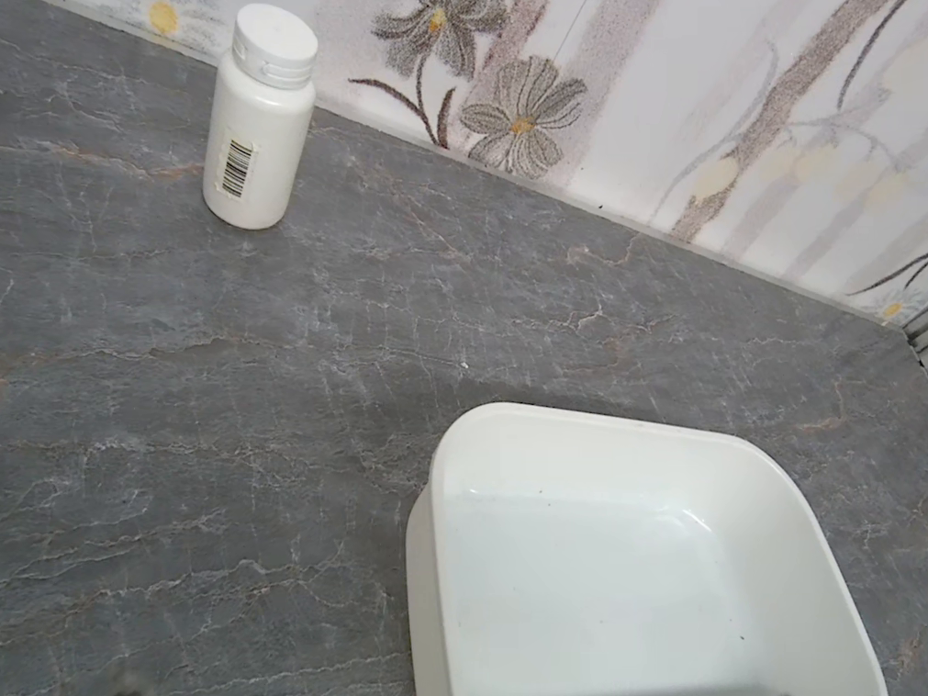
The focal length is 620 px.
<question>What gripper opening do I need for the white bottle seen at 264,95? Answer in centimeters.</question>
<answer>The physical width of the white bottle seen at 264,95 comes out to 4.9 cm.</answer>
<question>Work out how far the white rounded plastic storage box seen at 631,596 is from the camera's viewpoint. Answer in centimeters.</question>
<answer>The white rounded plastic storage box seen at 631,596 lies at roughly 34.7 cm from the camera.</answer>
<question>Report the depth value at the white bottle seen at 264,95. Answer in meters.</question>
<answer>From the lens, the white bottle seen at 264,95 is about 0.310 m away.</answer>
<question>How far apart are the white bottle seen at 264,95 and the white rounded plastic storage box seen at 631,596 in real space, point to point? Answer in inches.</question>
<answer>The straight-line distance between the white bottle seen at 264,95 and the white rounded plastic storage box seen at 631,596 is 12.6 in.</answer>
